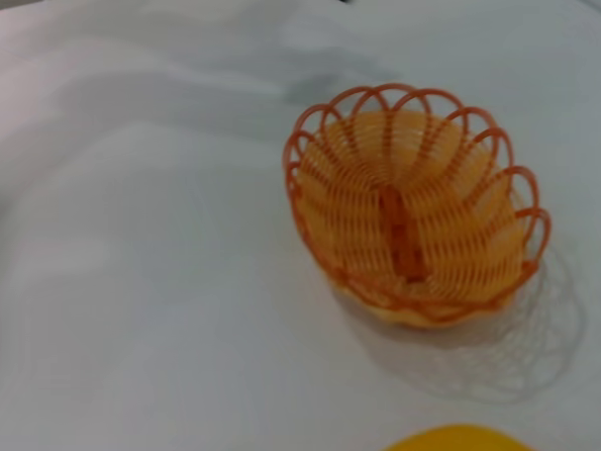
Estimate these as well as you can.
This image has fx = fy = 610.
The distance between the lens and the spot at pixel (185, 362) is 0.296 m.
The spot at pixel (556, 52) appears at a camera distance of 0.481 m.
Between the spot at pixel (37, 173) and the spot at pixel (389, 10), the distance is 0.337 m.
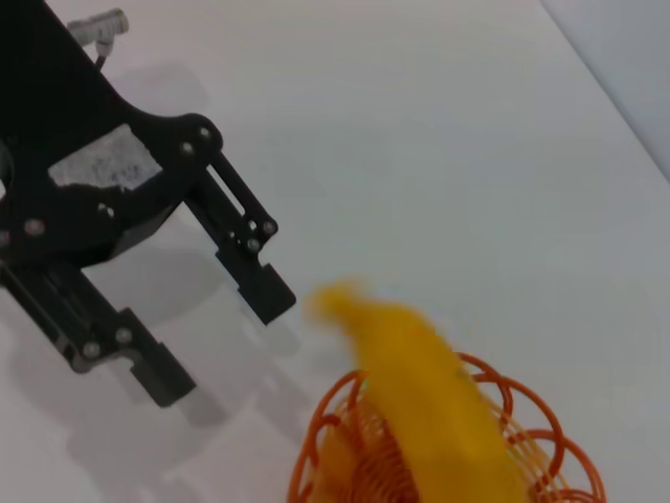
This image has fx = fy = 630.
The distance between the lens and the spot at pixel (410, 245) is 0.350 m.
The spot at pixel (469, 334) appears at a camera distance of 0.322 m.
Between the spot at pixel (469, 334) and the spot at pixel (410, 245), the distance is 0.060 m.
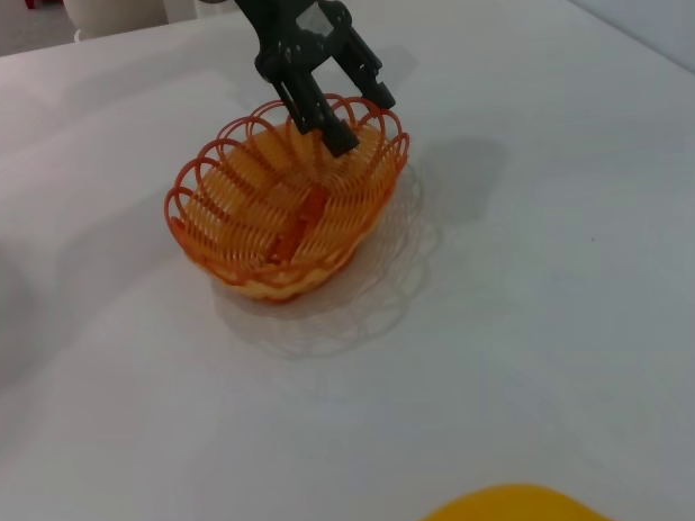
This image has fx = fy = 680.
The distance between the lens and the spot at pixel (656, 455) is 0.282 m.
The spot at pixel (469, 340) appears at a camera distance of 0.339 m.
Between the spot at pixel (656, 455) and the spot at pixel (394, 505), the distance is 0.111 m.
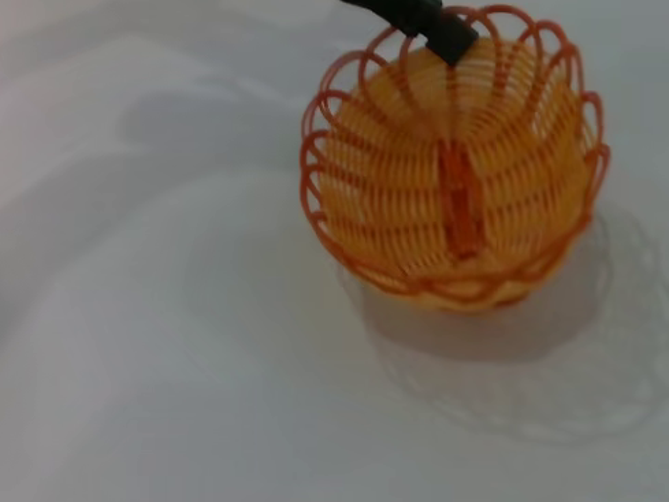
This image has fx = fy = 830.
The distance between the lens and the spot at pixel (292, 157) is 0.457 m.
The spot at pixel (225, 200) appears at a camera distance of 0.432 m.
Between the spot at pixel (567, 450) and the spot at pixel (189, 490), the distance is 0.136 m.
